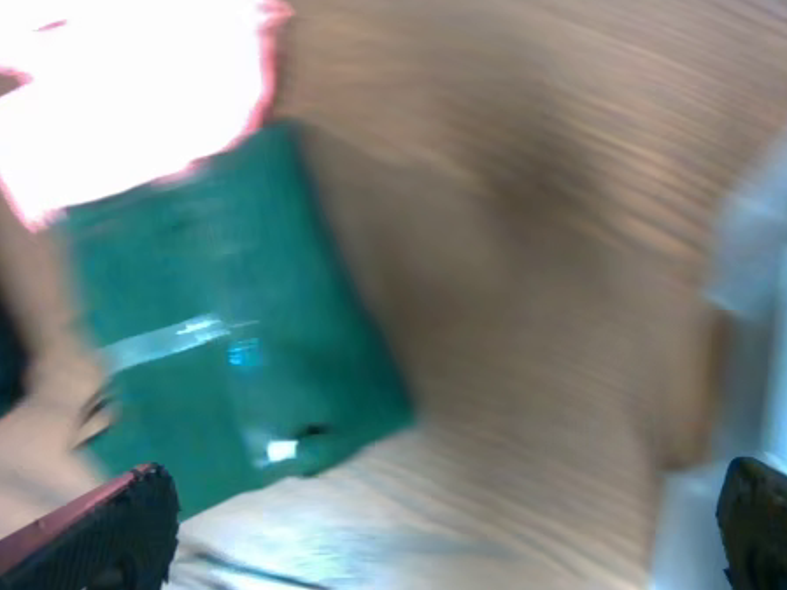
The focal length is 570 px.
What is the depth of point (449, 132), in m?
0.347
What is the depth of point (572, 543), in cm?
29.1
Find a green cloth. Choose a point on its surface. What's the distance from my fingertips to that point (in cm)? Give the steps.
Where the fingertips would meet: pixel (428, 491), depth ≈ 9.5 cm
Green cloth: pixel (204, 251), depth ≈ 26.3 cm
Ahead = object depth - fingertip depth = 26.3 - 9.5 = 16.8 cm
Right of the fingertips ≈ -10.6 cm
Down from the fingertips ≈ -5.2 cm
Total distance = √(ahead² + right² + down²) = √(16.8² + (-10.6)² + (-5.2)²) = 20.5 cm
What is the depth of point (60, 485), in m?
0.278
